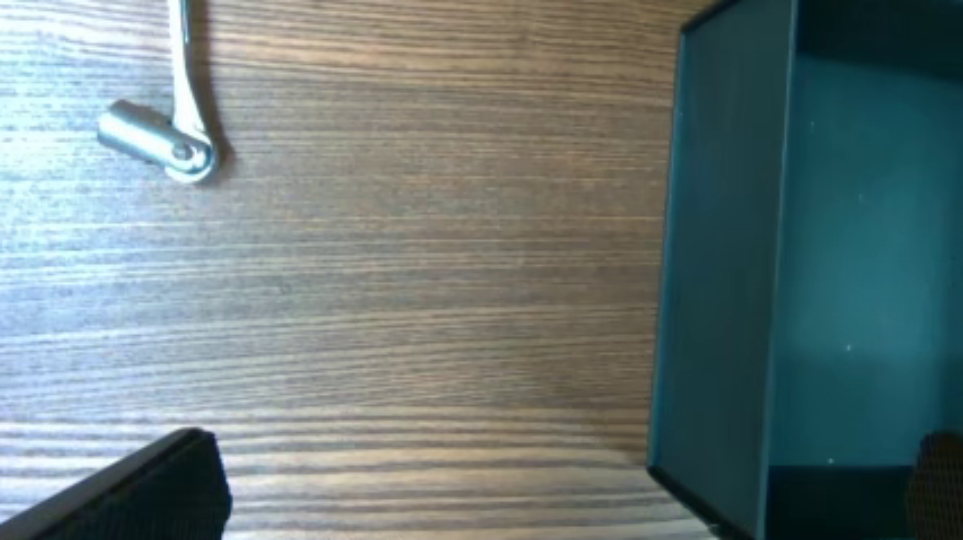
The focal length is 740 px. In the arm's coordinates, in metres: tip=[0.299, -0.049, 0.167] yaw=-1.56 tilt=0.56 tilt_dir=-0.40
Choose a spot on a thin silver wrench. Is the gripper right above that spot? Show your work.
Thin silver wrench: at (161, 138)
Where the gripper would land: (449, 319)
Offset right in the image ≈ -0.095 m
Offset up in the image ≈ 0.062 m
Image right, in the arm's axes = (cos(yaw), sin(yaw)) = (cos(-1.56), sin(-1.56)) = (0.011, -1.000)
Image up, in the arm's axes = (-sin(yaw), cos(yaw)) = (1.000, 0.011)
Move = offset right · image right + offset up · image up = -0.095 · (0.011, -1.000) + 0.062 · (1.000, 0.011) = (0.061, 0.096) m
New position = tip + move = (0.299, -0.049) + (0.061, 0.096) = (0.360, 0.047) m
Distance to move = √(0.061² + 0.096²) = 0.114 m
Lined up (within 0.02 m)? 0.114 ≥ 0.02, so no
